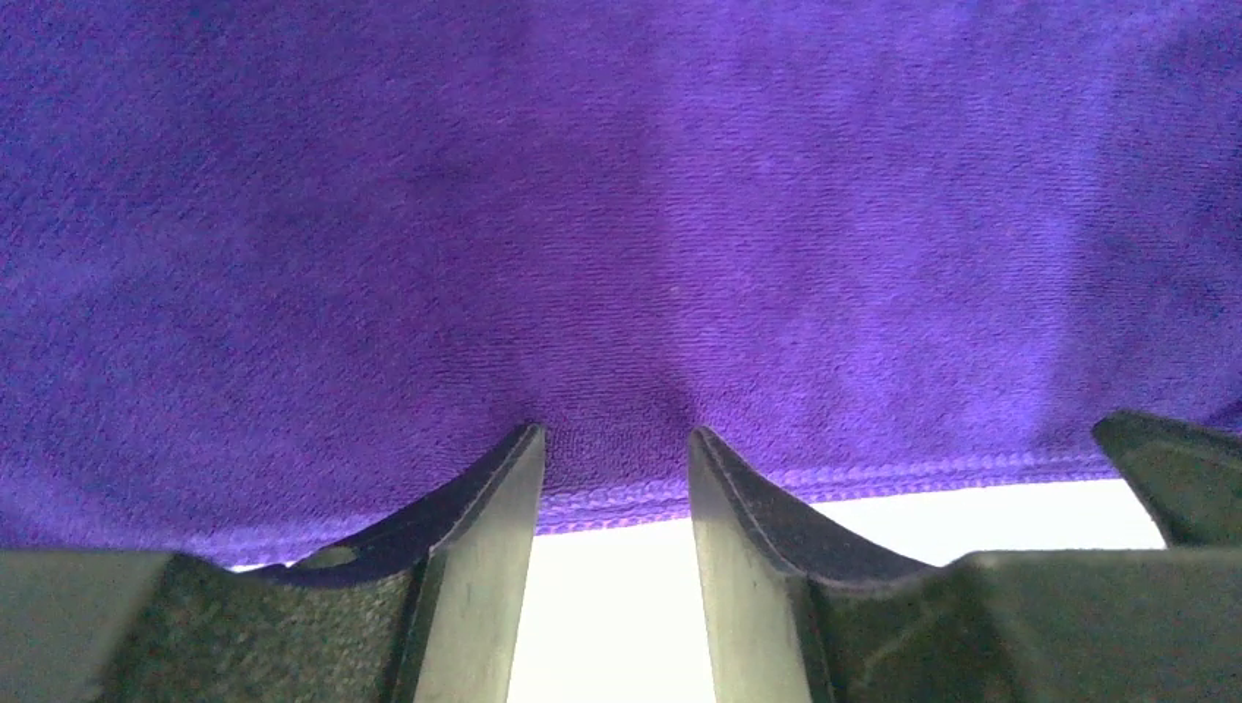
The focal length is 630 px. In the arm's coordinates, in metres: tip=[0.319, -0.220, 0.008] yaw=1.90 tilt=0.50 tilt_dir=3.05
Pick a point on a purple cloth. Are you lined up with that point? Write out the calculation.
Purple cloth: pixel (834, 227)
Spot straight below the gripper: (609, 431)
Gap right in the picture ~ 0.052 m
Gap up in the picture ~ 0.048 m
Picture right, in the arm's axes = (cos(yaw), sin(yaw)) = (cos(1.90), sin(1.90)) = (-0.323, 0.946)
Picture up, in the arm's axes = (-sin(yaw), cos(yaw)) = (-0.946, -0.323)
Move = gap right * picture right + gap up * picture up = 0.052 * (-0.323, 0.946) + 0.048 * (-0.946, -0.323) = (-0.062, 0.034) m
Goal = tip + move = (0.319, -0.220) + (-0.062, 0.034) = (0.257, -0.186) m
Distance to move = sqrt((-0.062)**2 + 0.034**2) = 0.071 m
Lined up (within 0.02 m)? 0.071 >= 0.02, so no
